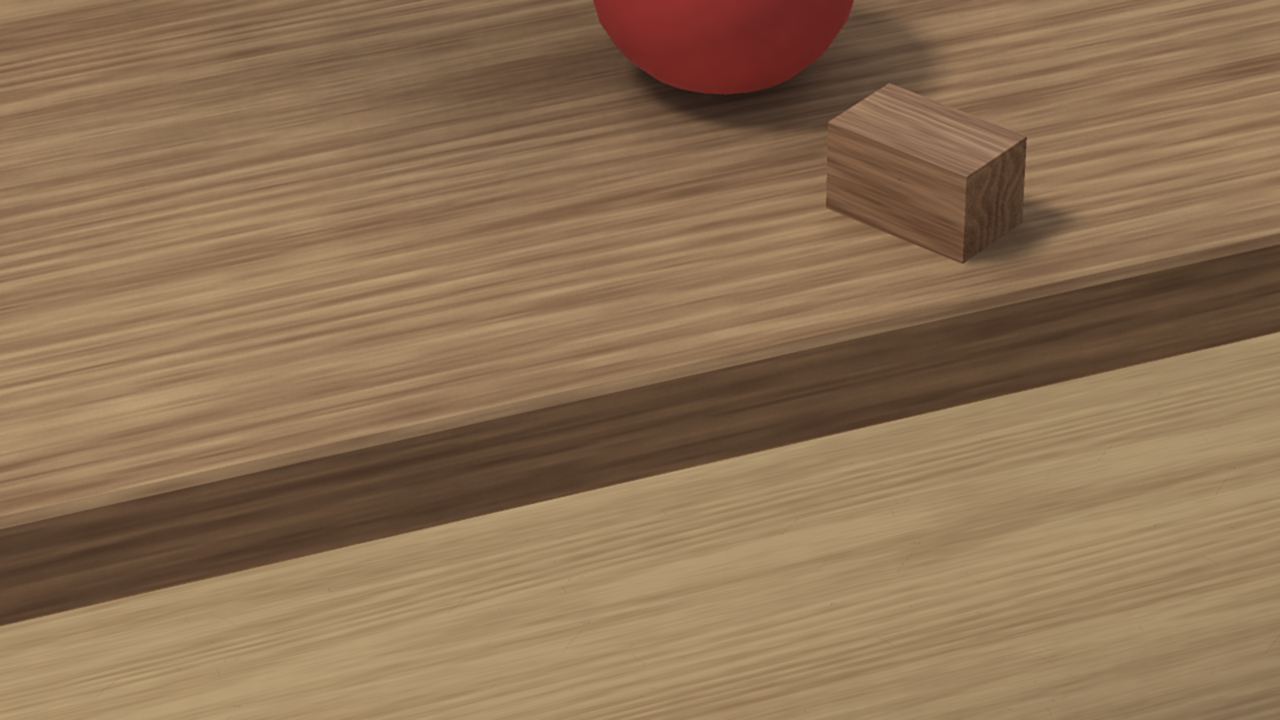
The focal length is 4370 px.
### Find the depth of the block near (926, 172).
106.8 centimeters.

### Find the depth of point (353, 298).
106.1 centimeters.

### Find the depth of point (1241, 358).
243.4 centimeters.

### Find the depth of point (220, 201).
109.9 centimeters.

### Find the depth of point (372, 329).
104.9 centimeters.

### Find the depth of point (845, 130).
108.0 centimeters.

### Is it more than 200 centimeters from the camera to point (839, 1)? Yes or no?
No.

